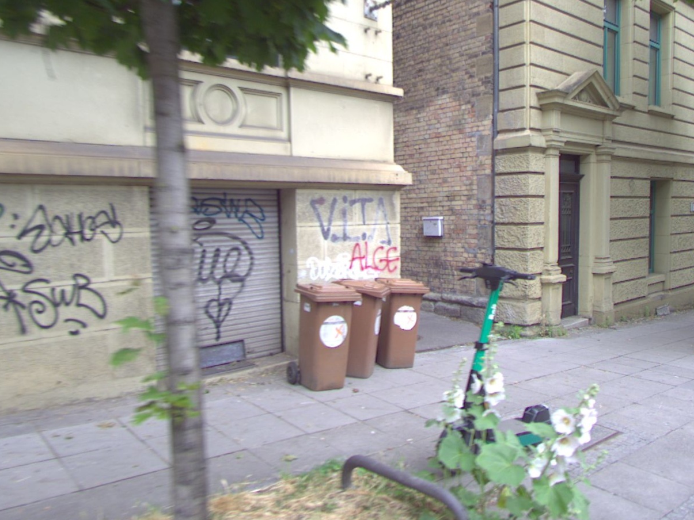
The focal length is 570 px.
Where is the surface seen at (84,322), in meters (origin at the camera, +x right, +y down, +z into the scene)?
(-2.06, 0.48, 4.48)

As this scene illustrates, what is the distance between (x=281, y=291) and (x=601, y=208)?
6.46 metres

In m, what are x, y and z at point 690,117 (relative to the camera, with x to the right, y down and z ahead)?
(7.43, -2.98, 12.38)

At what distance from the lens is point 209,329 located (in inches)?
218

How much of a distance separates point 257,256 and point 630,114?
8.06 m

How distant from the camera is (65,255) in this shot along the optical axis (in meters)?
4.39

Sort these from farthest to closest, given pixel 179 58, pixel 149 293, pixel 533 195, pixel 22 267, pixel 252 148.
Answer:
pixel 533 195 → pixel 252 148 → pixel 149 293 → pixel 22 267 → pixel 179 58

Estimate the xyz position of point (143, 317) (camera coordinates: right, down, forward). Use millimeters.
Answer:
(-1716, 462, 4817)

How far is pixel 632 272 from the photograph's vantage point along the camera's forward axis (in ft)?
35.4

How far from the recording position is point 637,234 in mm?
10917

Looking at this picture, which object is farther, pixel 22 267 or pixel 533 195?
pixel 533 195

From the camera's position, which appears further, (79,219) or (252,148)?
(252,148)

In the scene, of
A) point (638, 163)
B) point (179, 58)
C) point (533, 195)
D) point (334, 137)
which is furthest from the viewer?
point (638, 163)

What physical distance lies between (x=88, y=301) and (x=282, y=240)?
2079 millimetres

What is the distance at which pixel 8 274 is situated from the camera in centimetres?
413

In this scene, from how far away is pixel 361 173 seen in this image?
20.3 feet

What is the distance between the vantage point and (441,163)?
9.80 meters

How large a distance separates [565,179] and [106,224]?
7.60 metres

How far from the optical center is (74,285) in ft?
14.5

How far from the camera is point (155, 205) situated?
5124 mm

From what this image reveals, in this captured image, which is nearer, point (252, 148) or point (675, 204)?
point (252, 148)

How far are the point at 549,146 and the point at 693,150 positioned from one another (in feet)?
19.3

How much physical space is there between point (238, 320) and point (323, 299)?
1150mm
